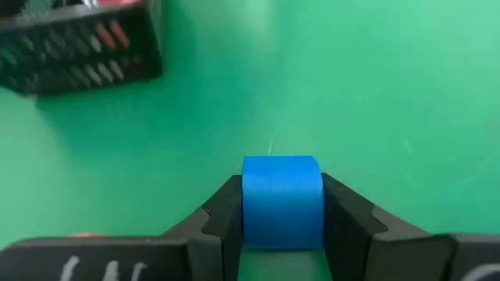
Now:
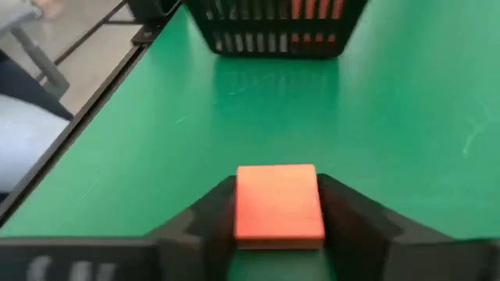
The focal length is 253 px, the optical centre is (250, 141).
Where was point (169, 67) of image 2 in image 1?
out of view
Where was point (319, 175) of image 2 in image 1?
moved
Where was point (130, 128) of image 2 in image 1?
out of view
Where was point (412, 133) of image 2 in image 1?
[217, 159]
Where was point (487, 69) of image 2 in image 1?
[280, 76]
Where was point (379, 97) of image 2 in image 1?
[191, 129]
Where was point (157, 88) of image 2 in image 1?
out of view
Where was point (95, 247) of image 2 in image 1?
on the gripper
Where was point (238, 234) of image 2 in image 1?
moved
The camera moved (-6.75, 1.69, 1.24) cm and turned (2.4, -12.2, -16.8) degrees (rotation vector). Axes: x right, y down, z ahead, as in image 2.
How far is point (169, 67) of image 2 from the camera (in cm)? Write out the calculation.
In image 1: out of view, so can't triangulate
Depth ≈ 16.6 cm
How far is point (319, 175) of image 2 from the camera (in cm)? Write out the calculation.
In image 1: it moved, so can't triangulate
Depth ≈ 10.4 cm
